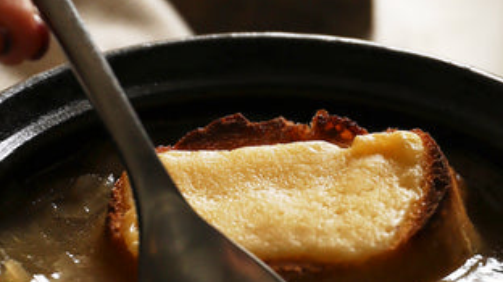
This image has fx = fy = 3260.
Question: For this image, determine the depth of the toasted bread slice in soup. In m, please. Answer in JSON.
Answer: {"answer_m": 0.626}

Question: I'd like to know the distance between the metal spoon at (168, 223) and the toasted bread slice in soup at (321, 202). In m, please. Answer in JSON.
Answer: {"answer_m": 0.031}

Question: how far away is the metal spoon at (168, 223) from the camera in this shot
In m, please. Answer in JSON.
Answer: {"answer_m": 0.615}

